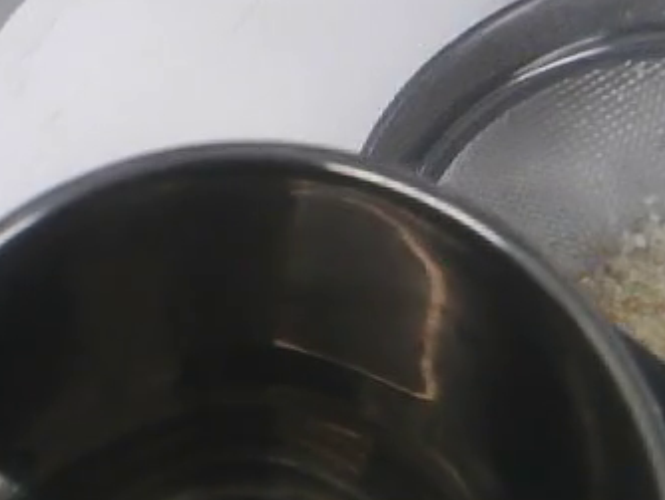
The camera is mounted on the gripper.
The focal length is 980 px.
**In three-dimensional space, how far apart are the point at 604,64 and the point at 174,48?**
About 201 millimetres.

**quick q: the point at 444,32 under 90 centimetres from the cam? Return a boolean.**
True

